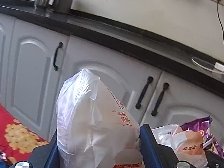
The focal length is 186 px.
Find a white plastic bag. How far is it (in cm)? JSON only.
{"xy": [98, 136], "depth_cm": 9.6}
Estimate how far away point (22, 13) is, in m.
0.827
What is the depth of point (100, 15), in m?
1.251
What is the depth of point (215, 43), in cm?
92.1
